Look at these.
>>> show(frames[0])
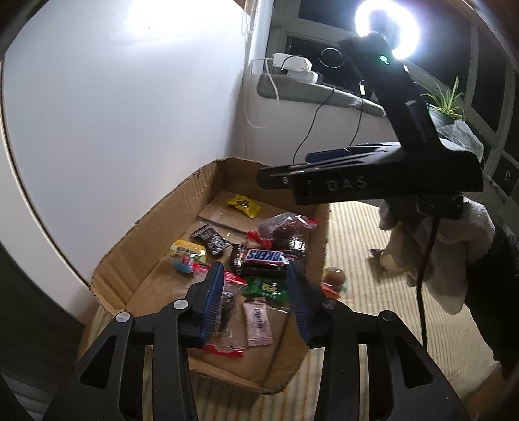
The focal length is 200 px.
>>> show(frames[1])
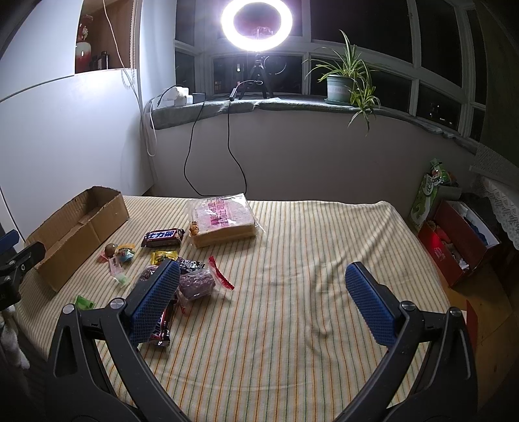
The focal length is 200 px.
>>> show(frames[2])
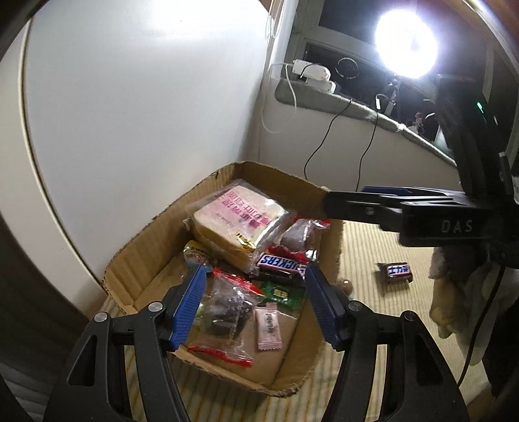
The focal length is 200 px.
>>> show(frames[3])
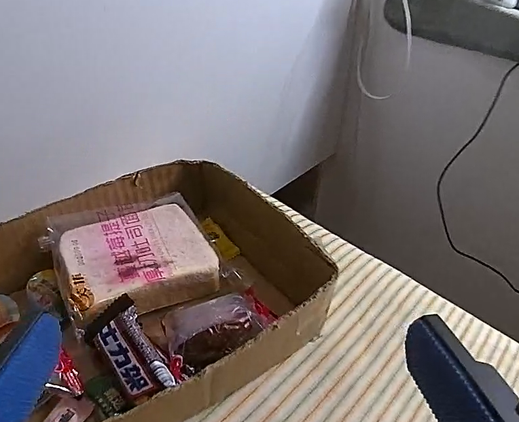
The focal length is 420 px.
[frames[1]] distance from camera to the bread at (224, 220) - 0.322 meters
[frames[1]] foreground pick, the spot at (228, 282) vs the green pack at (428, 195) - the spot at (228, 282)
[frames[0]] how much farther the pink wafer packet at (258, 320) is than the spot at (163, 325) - 0.104 meters
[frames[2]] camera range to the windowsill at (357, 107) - 0.492 meters
